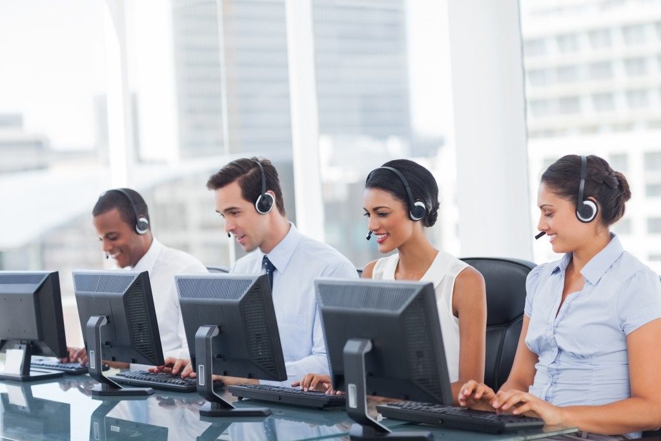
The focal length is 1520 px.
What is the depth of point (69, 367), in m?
5.922
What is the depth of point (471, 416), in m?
3.560
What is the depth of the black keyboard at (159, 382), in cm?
501.0
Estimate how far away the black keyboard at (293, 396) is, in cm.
426.8
